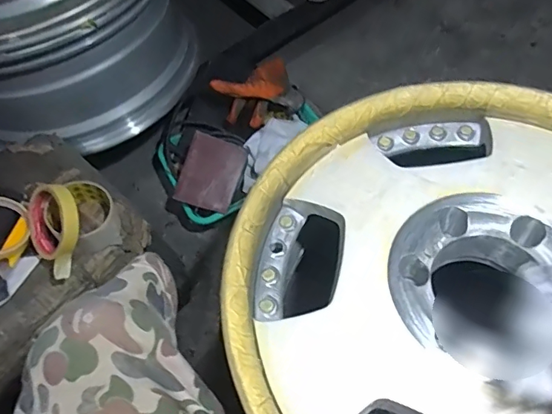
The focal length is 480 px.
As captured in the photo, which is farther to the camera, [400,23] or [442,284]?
[400,23]

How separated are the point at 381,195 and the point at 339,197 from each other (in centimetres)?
4.3

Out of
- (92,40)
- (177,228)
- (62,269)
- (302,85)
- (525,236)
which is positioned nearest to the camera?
(525,236)

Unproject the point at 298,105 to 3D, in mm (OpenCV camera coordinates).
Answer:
(44, -203, 957)

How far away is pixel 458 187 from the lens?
49.5 cm

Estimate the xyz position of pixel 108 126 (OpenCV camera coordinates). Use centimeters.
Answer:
(-29.2, -14.0, 83.3)

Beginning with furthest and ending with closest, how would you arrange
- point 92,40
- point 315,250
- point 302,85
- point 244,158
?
point 302,85 → point 244,158 → point 92,40 → point 315,250

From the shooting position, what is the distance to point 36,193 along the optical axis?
23.95 inches

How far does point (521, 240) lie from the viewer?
47.5 centimetres

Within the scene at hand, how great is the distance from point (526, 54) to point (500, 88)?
0.736 metres

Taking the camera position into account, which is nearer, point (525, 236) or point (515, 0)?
point (525, 236)

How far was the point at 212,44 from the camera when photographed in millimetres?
963

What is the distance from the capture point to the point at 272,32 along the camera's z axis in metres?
1.051

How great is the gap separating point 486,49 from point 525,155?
0.770 meters

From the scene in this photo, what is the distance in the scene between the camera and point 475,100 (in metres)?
0.562

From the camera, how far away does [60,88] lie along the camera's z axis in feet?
2.597

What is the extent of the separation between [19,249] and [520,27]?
123.3 centimetres

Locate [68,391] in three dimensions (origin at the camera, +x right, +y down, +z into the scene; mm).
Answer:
(-153, 136, 353)

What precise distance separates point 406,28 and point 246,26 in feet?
1.363

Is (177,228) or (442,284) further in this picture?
(177,228)

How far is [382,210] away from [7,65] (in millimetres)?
568

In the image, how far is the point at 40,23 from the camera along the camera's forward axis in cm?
65.6

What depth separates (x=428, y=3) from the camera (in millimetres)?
1345
